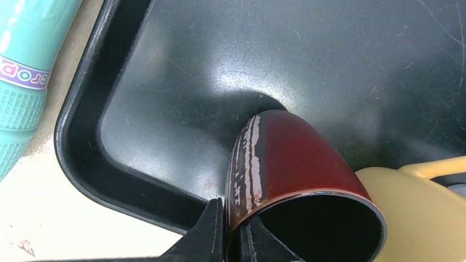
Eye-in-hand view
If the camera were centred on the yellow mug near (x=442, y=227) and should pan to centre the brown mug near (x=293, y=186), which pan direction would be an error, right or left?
right
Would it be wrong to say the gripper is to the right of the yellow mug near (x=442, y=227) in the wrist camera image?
yes
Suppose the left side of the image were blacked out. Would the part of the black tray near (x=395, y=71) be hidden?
no
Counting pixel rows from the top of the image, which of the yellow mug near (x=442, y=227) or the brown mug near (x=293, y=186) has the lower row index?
the brown mug
